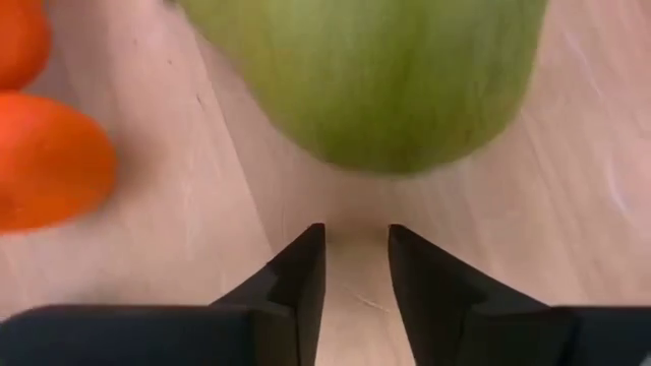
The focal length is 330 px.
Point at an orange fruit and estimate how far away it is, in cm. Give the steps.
Position in the image: (57, 151)
Edges: (57, 103), (57, 222)
Apparent size = 222 - 103 = 119 px
Physical size ≈ 3.4 cm
Distance from the camera = focal length · physical size / apparent size = 330 · 3.4 / 119 = 9.4 cm
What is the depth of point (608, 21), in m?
0.10
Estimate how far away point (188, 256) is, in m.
0.11
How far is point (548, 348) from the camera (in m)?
0.04
